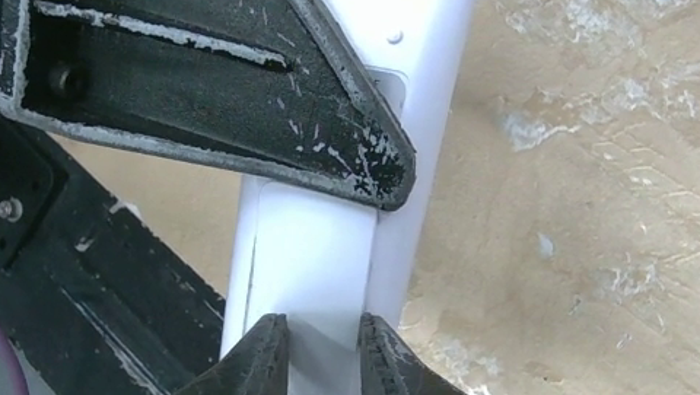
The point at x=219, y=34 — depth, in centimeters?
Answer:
12.4 cm
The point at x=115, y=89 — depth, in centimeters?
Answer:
13.1 cm
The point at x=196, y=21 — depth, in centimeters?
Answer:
12.5 cm
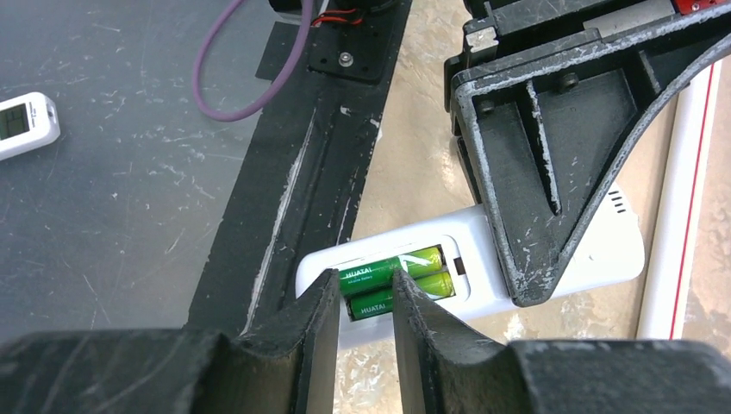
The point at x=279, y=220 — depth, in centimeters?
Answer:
31.2 cm
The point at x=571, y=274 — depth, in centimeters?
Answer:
13.9 cm
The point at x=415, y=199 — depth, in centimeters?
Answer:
31.4 cm
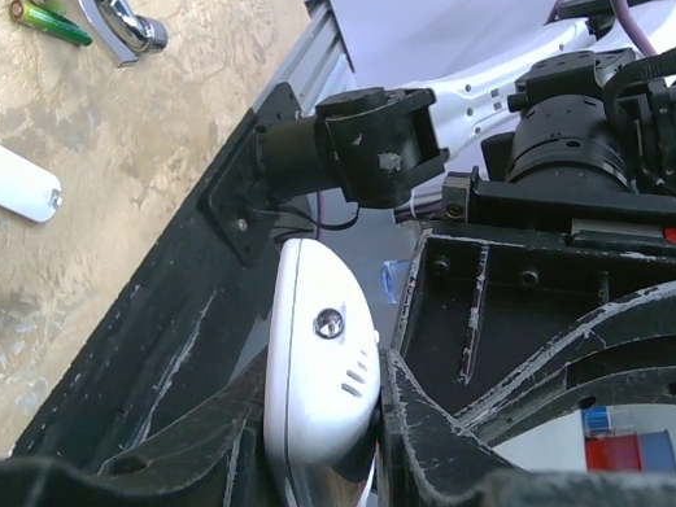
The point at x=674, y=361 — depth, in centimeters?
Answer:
17.9 cm
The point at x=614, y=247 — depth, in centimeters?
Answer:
17.3 cm
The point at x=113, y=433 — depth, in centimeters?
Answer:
30.3 cm
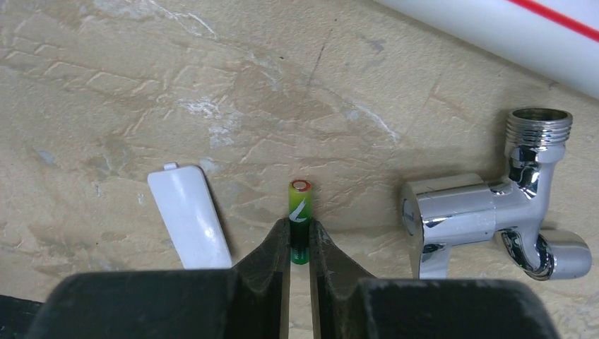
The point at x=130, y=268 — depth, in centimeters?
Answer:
17.2 cm
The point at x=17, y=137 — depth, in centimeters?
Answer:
13.6 cm
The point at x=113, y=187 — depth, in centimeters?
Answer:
14.7 cm
